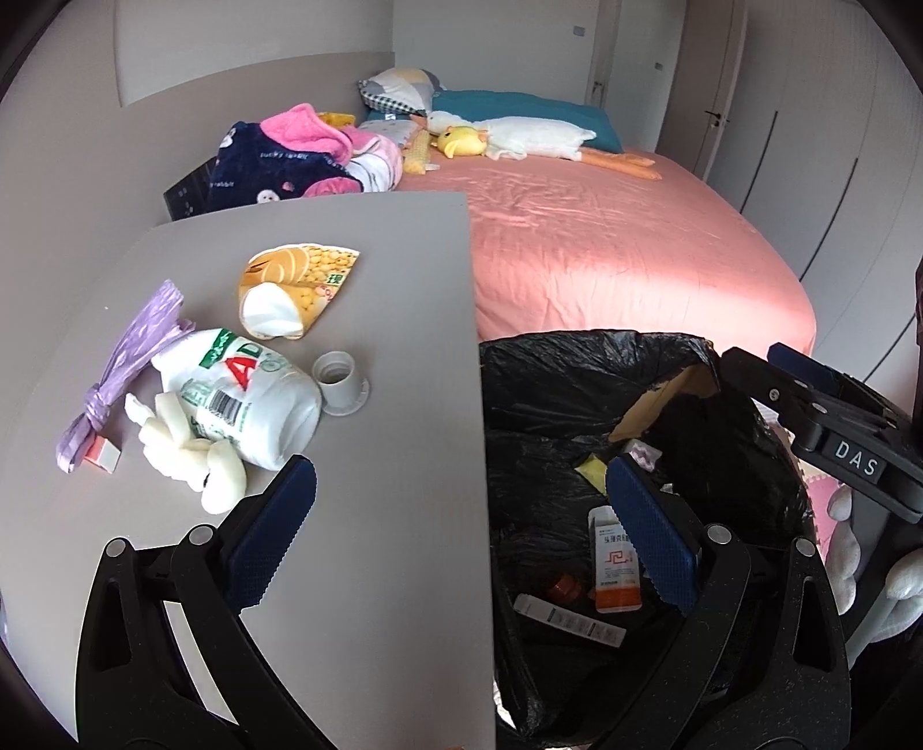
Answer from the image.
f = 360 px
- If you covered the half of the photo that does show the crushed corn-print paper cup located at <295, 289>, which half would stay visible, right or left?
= right
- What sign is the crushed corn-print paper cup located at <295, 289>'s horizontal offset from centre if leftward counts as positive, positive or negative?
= positive
